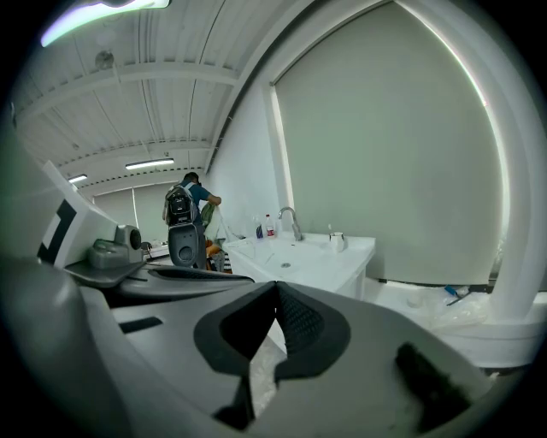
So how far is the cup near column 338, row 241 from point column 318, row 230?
43.6 centimetres.
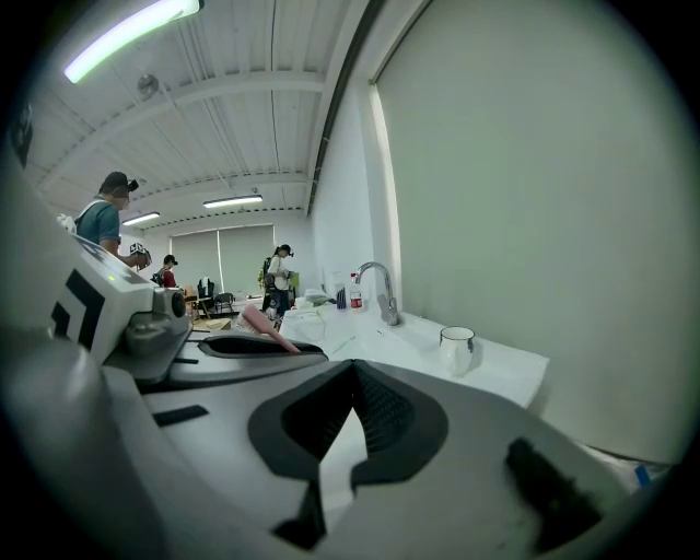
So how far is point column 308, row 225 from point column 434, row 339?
434.6 centimetres.
